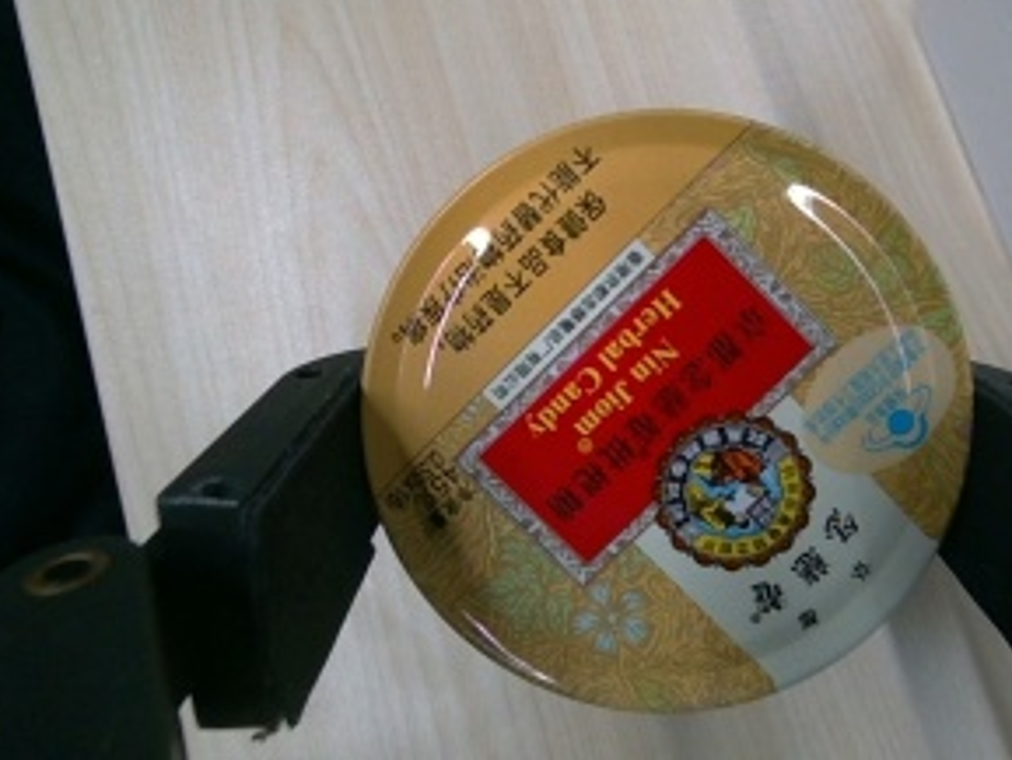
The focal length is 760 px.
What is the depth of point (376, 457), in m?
0.087
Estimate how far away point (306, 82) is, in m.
0.202
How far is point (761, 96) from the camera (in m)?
0.201
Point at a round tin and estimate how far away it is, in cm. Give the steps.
Location: (667, 404)
Edges: (365, 411), (968, 411)
Size in pixels = 968 − 365 = 603 px
Real size ≈ 6.7 cm
Depth = focal length × real size ÷ size in pixels = 760 × 6.7 ÷ 603 = 8.4 cm
